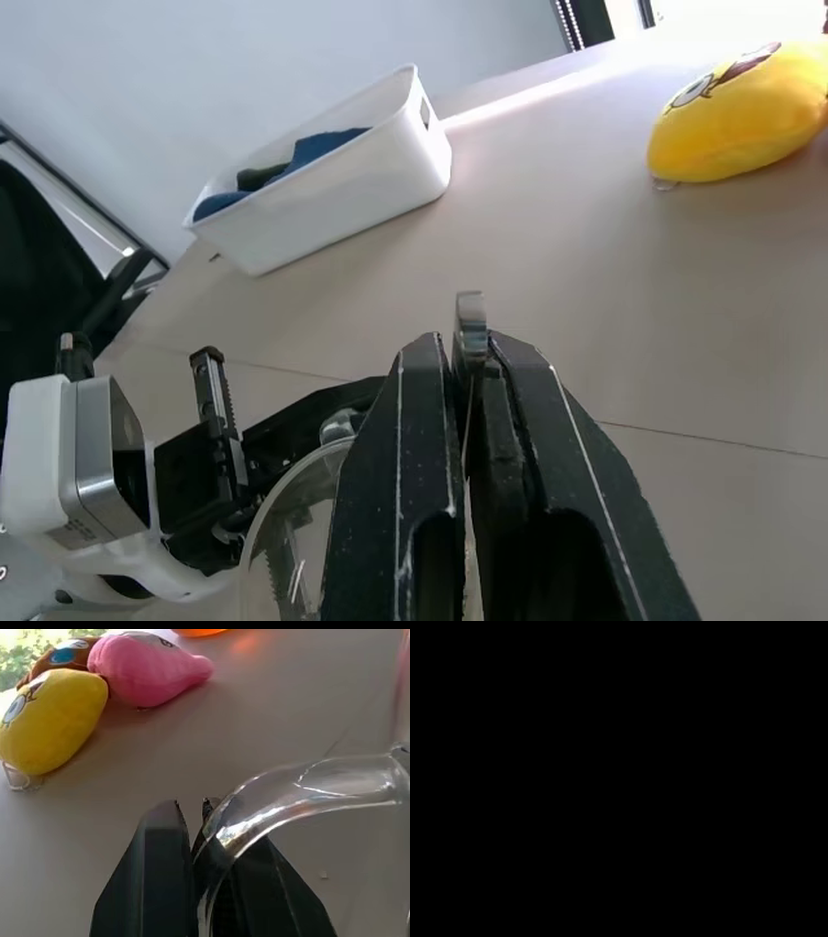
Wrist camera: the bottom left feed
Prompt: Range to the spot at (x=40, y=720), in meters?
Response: around 0.292 meters

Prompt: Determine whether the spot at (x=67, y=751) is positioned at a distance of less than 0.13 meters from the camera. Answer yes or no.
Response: no

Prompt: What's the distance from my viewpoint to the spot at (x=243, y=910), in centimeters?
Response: around 6.7 centimeters

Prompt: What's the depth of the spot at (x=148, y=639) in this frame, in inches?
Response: around 12.7 inches

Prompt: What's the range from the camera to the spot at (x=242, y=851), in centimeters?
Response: around 7.7 centimeters

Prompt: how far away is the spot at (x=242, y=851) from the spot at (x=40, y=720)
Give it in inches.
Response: around 9.9 inches

